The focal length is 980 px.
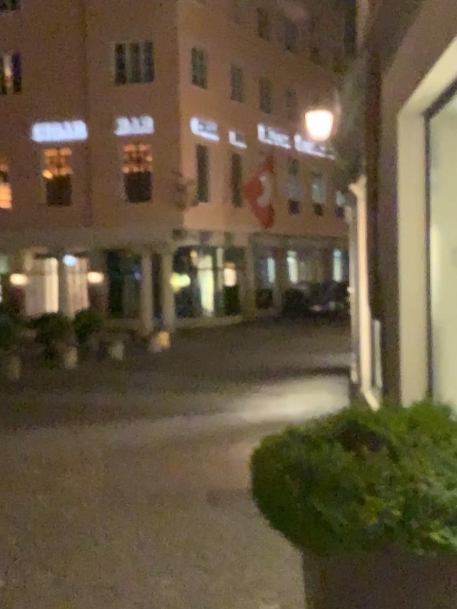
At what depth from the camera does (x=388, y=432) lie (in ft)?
12.3

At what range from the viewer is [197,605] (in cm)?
495

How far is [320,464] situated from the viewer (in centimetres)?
372

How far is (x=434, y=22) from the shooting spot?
14.8ft
